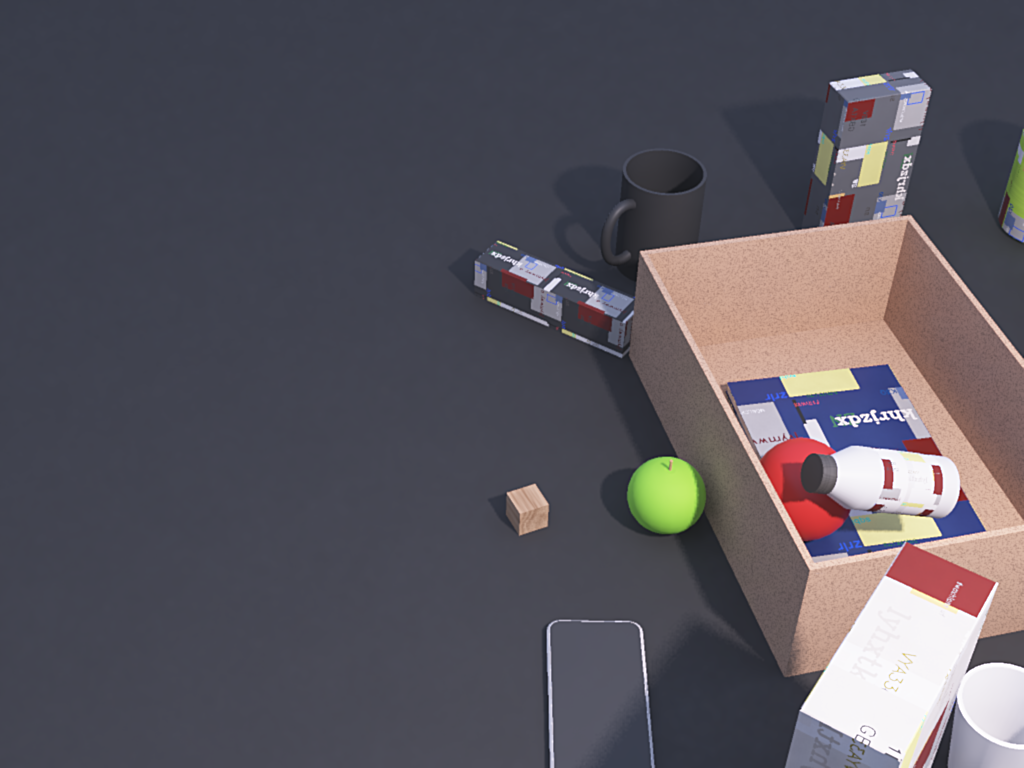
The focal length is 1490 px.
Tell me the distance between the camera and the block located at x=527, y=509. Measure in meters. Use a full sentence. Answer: As far as I can tell, the block located at x=527, y=509 is 1.20 m from the camera.
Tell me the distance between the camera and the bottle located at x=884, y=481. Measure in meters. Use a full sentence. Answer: As far as I can tell, the bottle located at x=884, y=481 is 1.11 m from the camera.
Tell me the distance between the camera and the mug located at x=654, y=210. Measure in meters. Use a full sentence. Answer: As far as I can tell, the mug located at x=654, y=210 is 1.41 m from the camera.
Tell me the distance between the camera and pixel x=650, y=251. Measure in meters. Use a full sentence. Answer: As far as I can tell, pixel x=650, y=251 is 1.31 m from the camera.
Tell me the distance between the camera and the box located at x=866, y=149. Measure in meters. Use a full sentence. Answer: As far as I can tell, the box located at x=866, y=149 is 1.44 m from the camera.
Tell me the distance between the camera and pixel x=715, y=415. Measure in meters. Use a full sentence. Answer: As far as I can tell, pixel x=715, y=415 is 1.18 m from the camera.
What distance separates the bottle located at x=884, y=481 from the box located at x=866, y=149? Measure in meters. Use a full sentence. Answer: As the crow flies, the bottle located at x=884, y=481 to the box located at x=866, y=149 is 0.45 m.
